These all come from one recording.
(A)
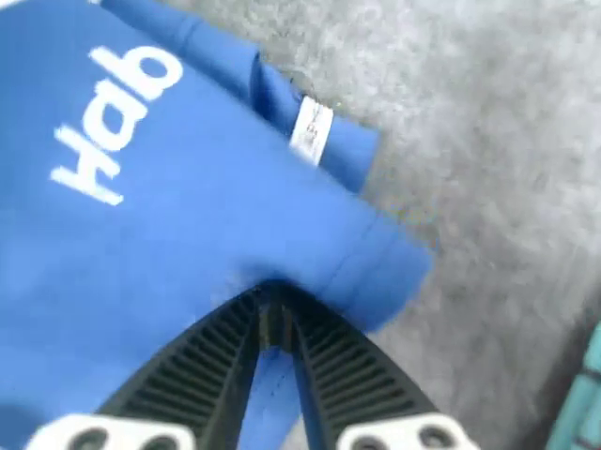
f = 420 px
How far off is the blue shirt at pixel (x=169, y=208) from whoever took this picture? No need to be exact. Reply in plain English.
I'd estimate 12 cm.

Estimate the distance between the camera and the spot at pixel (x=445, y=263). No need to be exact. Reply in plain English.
It's 16 cm away.

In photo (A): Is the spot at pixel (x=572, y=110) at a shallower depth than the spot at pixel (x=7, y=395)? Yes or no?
No.

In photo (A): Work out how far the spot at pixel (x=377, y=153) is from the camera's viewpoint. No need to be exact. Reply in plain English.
The depth is 16 cm.

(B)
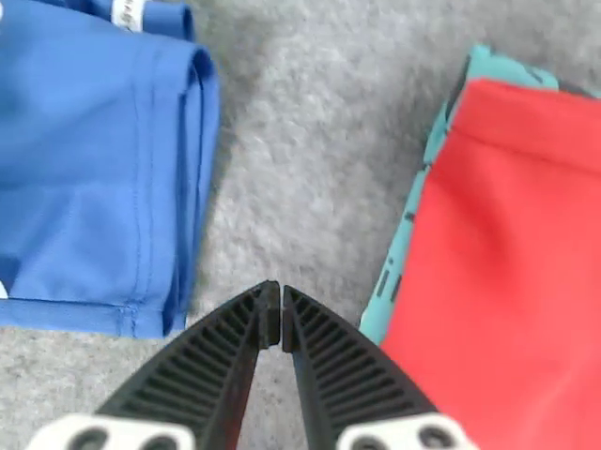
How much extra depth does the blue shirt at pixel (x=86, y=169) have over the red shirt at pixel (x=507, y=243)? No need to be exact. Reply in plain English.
It's 4 cm deeper.

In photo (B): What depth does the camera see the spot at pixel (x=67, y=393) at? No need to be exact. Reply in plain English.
Looks like 22 cm.

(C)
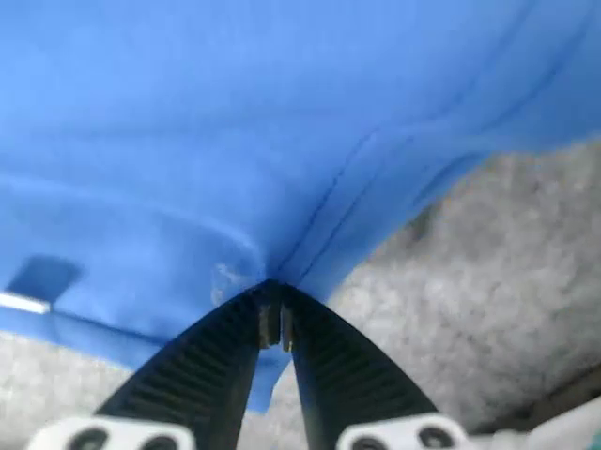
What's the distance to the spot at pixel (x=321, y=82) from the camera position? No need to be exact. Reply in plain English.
That's 10 cm.

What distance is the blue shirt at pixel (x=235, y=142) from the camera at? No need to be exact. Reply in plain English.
Looks like 11 cm.

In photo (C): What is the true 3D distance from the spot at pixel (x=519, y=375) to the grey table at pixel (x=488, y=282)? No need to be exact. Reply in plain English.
It's about 5 cm.

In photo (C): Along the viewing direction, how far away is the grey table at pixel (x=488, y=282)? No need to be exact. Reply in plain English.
I'd say 13 cm.

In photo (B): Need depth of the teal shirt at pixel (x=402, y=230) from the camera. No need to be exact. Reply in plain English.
Roughly 18 cm from the viewpoint.

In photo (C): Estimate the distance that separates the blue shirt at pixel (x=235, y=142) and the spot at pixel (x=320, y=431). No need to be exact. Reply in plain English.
Close to 7 cm.

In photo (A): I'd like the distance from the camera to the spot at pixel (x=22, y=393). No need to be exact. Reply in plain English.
13 cm.

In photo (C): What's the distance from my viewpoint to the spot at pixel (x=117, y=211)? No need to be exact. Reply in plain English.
I'd say 12 cm.

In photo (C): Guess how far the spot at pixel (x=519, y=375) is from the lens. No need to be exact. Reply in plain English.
15 cm, roughly.

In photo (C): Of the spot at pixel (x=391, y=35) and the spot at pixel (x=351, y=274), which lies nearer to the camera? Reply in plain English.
Looks like the spot at pixel (x=391, y=35).

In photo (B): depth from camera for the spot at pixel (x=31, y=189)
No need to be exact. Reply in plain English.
Somewhere near 19 cm.

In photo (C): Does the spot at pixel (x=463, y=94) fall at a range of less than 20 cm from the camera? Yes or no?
Yes.

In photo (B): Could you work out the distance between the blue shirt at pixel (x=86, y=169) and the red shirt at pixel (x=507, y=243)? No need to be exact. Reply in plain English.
Approximately 18 cm.

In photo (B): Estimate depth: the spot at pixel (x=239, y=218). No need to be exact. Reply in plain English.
21 cm or so.

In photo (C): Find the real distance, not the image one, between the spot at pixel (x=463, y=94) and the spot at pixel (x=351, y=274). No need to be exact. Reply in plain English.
Straight line: 6 cm.

